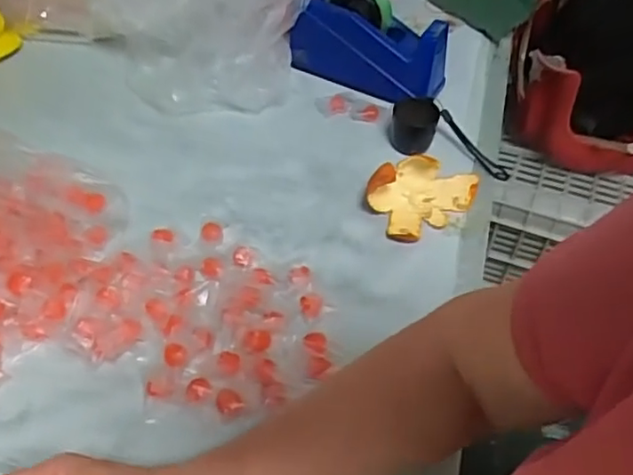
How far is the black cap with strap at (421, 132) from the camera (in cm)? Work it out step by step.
Edges: (389, 136), (506, 168)
Real size ≈ 14.4 cm
Apparent size = √((506 - 389)² + (168 - 136)²) = 121 px
Focal length ≈ 590 px
Depth = focal length × real size / apparent size = 590 × 14.4 / 121 = 70.2 cm
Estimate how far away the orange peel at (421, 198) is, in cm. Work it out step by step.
Edges: (365, 193), (476, 192)
Real size ≈ 11.8 cm
Apparent size = √((476 - 365)² + (193 - 192)²) = 111 px
Depth = focal length × real size / apparent size = 590 × 11.8 / 111 = 62.7 cm
